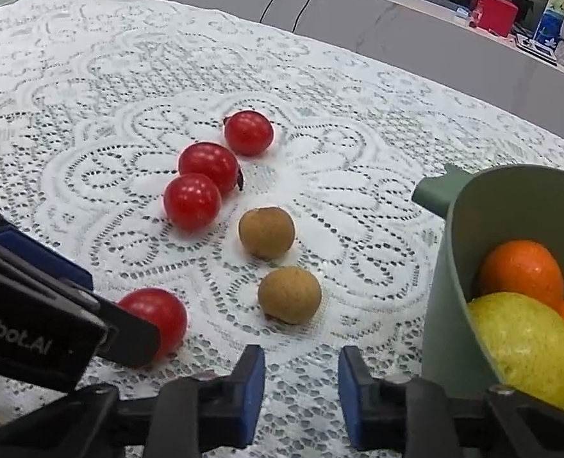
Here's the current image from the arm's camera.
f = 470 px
[INFO] pixel of the green bowl: <447, 305>
